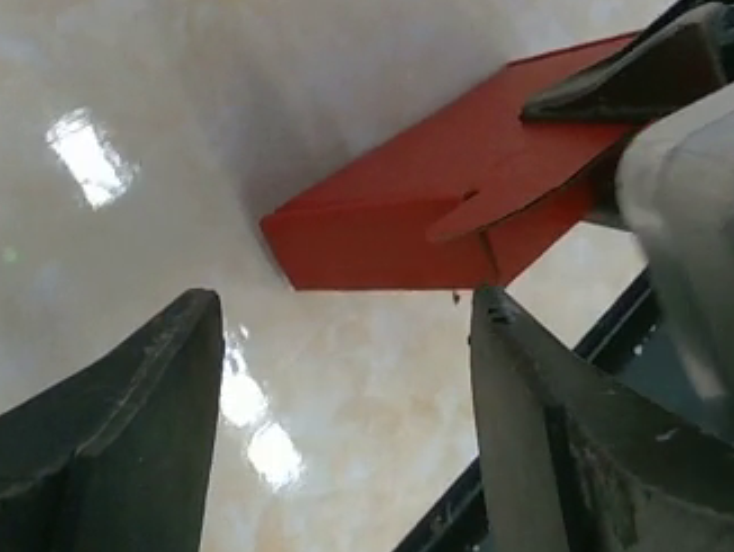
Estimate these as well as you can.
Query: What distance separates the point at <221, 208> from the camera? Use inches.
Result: Depth: 10.0 in.
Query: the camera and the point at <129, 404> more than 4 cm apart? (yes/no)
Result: yes
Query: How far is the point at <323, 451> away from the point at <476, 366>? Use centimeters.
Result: Around 13.5 cm, point to point.
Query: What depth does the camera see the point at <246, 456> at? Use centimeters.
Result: Close to 25.3 cm.
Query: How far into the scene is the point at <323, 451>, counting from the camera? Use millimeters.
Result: Its depth is about 268 mm.
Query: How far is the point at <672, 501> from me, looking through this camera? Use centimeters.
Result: About 6.3 cm from the camera.
